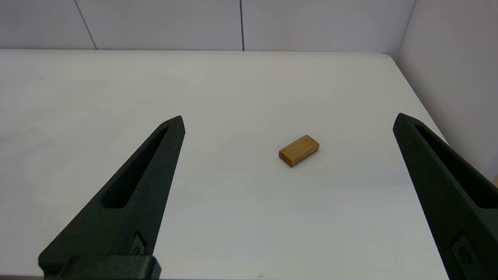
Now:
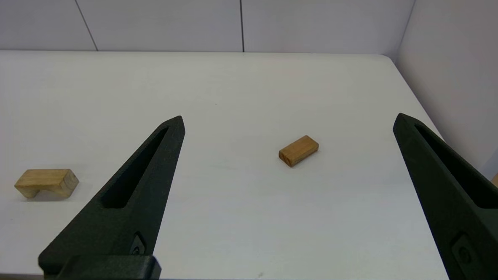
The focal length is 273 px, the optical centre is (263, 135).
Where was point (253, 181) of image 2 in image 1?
[253, 181]
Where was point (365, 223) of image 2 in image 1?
[365, 224]
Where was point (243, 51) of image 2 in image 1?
[243, 50]
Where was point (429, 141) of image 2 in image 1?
on the gripper
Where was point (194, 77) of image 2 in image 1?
[194, 76]
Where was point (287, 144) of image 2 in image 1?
[287, 143]
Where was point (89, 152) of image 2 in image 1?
[89, 151]
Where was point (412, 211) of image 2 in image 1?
[413, 211]
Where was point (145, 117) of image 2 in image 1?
[144, 116]
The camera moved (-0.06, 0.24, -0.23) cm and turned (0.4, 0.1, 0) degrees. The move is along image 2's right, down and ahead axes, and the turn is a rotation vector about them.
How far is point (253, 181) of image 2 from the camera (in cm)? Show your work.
In image 1: (253, 181)
Lens distortion: small
Corrected for the turn = (253, 181) rotated by (-0.4, -0.1, 0) degrees = (253, 183)
Disparity in y = 183 - 181 = 2 px, too small to triangulate
Depth by eye: about 40.9 cm
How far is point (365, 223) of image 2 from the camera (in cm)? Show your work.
In image 1: (365, 224)
Lens distortion: small
Corrected for the turn = (365, 224) rotated by (-0.4, -0.1, 0) degrees = (365, 226)
Disparity in y = 226 - 223 = 3 px, too small to triangulate
Depth by eye: about 35.3 cm
